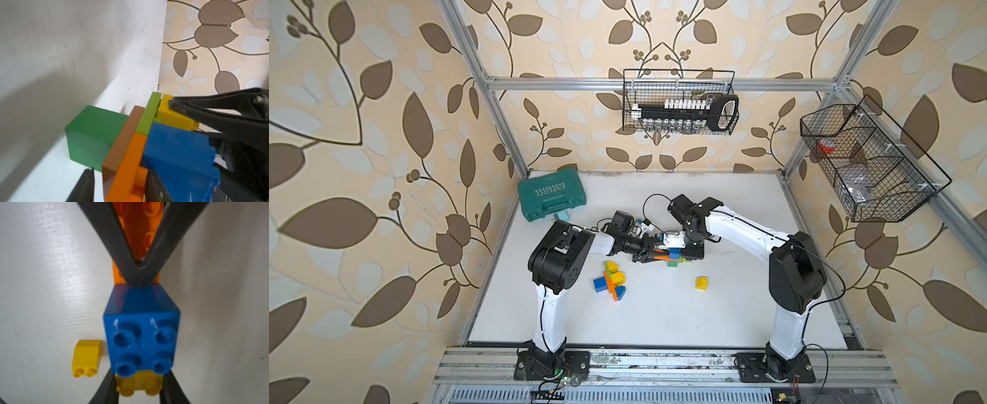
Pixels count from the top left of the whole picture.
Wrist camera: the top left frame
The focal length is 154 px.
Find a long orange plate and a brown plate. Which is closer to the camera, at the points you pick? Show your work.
Long orange plate: pixel (124, 181), depth ≈ 7.7 cm
Brown plate: pixel (122, 143), depth ≈ 10.1 cm
Compare the depths: 7.7 < 10.1
Closer: long orange plate
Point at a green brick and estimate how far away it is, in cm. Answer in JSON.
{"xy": [93, 134], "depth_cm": 10.9}
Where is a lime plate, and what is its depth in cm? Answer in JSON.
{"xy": [150, 112], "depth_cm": 13.0}
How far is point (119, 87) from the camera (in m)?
0.204
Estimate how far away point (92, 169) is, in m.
0.095
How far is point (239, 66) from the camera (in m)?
0.567
